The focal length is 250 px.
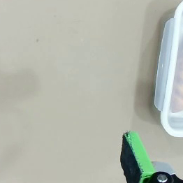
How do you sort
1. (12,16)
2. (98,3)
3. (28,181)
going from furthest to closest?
(28,181) > (98,3) > (12,16)

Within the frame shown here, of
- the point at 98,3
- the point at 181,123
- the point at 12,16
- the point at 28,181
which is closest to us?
the point at 12,16

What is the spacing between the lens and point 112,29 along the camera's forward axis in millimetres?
353

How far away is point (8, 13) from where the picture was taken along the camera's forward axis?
0.31 metres

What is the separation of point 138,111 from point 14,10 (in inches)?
9.28

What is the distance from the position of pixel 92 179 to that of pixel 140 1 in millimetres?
285

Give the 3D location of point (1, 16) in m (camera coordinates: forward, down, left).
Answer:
(0.313, -0.100, 0.119)

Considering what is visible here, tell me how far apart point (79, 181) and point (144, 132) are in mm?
129

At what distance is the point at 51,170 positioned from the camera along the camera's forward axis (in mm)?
374

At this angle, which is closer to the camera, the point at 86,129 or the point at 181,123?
the point at 86,129

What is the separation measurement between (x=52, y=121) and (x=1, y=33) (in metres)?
0.14

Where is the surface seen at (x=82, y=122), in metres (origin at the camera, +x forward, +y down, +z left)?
(0.370, 0.046, 0.012)

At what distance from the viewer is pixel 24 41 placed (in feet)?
1.07

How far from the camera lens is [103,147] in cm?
38.6

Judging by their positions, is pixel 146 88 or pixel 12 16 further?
pixel 146 88

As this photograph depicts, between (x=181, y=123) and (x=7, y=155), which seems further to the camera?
(x=181, y=123)

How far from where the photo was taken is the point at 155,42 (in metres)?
0.37

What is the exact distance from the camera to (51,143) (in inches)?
14.38

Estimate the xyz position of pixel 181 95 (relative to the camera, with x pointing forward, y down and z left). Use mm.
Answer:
(400, 8, -148)

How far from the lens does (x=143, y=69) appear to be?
0.38 meters

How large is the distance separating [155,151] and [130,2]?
9.51 inches

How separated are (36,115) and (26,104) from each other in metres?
0.02

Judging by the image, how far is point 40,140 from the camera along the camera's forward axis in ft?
1.18
